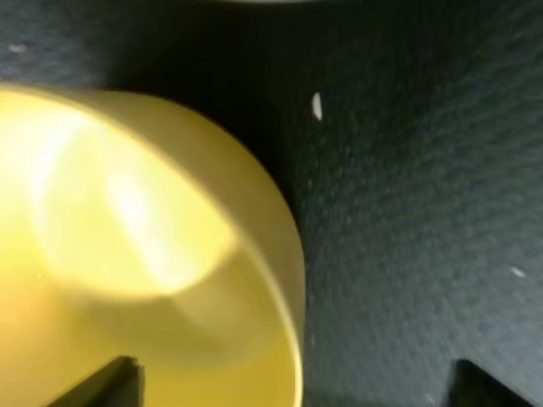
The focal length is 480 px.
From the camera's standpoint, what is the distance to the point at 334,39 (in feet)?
0.399

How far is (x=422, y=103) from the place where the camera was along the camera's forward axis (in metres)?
0.121

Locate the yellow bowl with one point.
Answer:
(74, 239)

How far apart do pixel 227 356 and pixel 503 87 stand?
11.5 centimetres

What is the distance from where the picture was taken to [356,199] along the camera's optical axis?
138mm

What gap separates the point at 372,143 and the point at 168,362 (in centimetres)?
10.0

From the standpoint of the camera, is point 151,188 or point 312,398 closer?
point 151,188

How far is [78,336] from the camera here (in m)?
0.163

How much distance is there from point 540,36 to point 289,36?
0.196 ft

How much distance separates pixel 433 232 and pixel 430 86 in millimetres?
41

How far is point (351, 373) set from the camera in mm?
165

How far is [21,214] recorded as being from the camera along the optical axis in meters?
0.154

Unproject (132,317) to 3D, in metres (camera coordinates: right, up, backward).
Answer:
(-0.048, -0.039, -0.166)

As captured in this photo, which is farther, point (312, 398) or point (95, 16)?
point (312, 398)

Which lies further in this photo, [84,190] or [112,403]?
[84,190]

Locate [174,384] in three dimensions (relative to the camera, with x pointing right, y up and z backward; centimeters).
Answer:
(-3.2, -6.0, -16.0)

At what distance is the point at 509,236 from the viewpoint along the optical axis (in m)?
0.127

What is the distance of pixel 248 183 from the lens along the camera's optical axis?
120mm
